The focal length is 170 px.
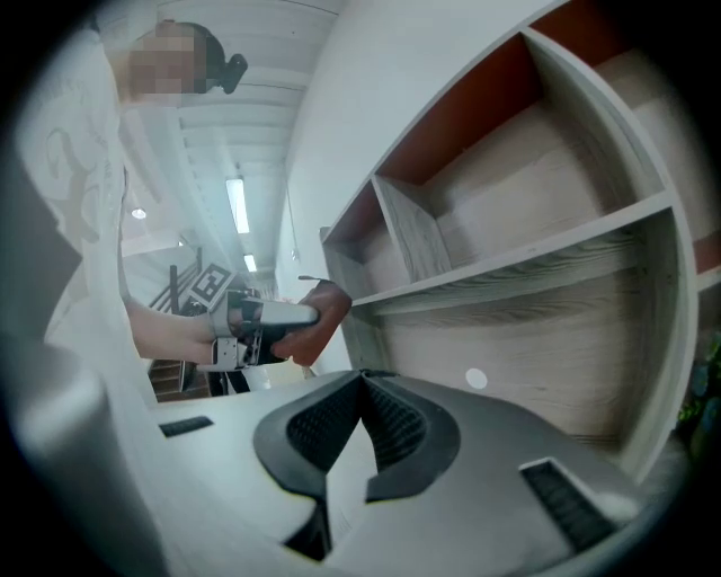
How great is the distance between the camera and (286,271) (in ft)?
7.00

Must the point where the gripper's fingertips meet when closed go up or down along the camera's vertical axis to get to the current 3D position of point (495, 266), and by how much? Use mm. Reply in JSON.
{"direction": "up", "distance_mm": 72}

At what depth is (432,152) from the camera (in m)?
0.23

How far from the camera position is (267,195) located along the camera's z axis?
2139 millimetres

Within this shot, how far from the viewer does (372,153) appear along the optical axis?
0.45 m

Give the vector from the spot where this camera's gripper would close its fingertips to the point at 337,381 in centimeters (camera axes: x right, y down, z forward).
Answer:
(-0.6, 0.4, -1.5)

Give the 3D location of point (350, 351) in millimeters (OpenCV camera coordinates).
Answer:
(-28, 204, 502)

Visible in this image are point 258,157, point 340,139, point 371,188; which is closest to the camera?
point 371,188

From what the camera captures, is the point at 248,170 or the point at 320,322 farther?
the point at 248,170

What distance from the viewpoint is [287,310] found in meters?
0.22

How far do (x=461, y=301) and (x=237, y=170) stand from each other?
258.2 cm

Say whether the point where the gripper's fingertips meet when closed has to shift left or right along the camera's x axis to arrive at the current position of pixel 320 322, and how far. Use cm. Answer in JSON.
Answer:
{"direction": "left", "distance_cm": 4.7}

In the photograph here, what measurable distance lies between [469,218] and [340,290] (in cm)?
26.6

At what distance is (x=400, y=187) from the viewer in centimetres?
29.6

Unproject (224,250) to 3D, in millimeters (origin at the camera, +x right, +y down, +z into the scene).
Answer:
(-2707, -687, 2828)

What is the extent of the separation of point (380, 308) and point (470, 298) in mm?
287

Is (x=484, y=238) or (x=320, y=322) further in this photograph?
(x=484, y=238)

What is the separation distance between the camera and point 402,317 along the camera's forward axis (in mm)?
456

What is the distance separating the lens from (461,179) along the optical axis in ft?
0.85

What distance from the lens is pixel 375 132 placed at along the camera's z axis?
1.348 feet

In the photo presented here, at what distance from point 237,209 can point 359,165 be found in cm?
232.8

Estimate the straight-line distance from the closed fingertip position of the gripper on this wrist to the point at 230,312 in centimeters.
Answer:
18.1

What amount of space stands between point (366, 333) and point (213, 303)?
439 millimetres

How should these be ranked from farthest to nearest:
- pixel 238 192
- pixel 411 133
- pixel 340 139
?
pixel 238 192 > pixel 340 139 > pixel 411 133

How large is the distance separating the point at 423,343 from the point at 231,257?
13.405ft

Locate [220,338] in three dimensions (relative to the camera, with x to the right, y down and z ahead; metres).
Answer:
(-0.185, 0.071, 0.181)

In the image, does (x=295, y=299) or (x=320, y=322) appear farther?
(x=295, y=299)
